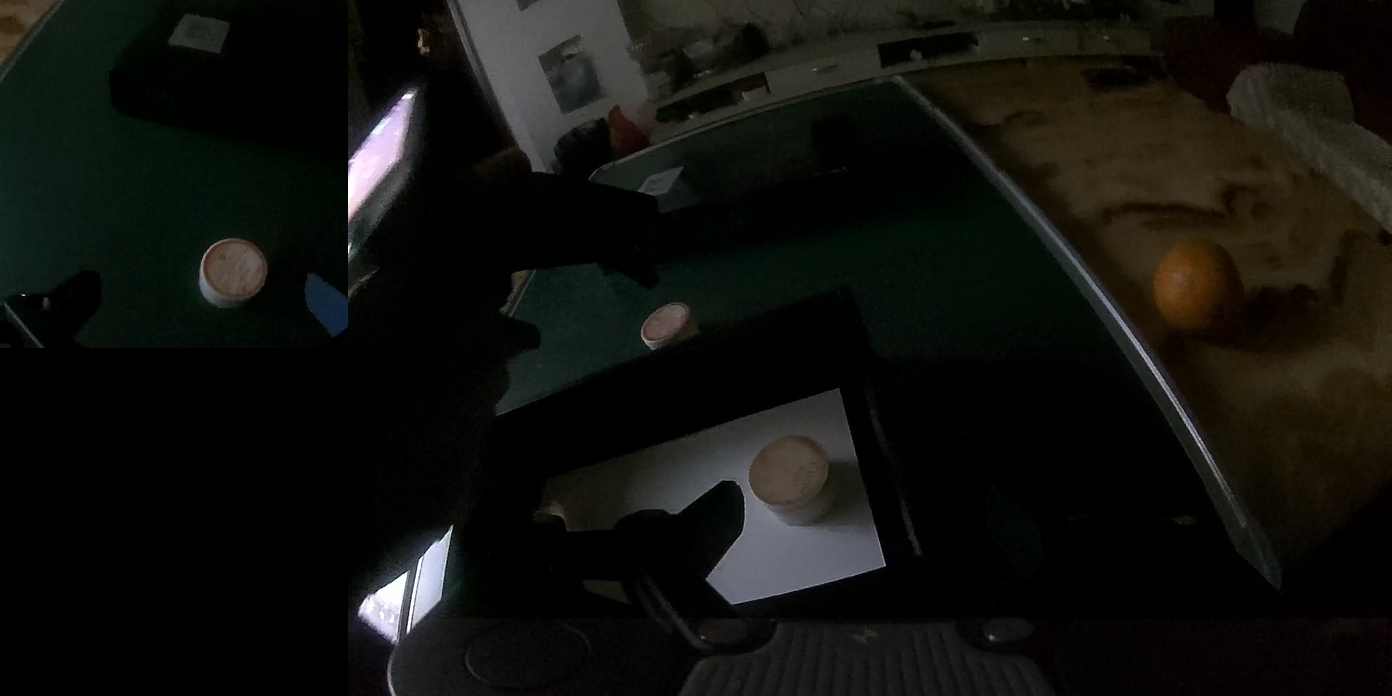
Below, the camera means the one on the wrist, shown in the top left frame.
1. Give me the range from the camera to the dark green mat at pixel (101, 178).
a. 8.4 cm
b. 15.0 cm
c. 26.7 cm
c.
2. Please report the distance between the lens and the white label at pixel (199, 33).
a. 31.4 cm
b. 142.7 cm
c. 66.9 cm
a.
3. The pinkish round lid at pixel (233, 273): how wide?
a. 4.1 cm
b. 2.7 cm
a.
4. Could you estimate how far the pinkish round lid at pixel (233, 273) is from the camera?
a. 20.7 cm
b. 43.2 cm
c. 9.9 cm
a.
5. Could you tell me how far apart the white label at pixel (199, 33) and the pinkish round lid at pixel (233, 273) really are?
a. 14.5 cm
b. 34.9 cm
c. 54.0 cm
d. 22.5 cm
d.
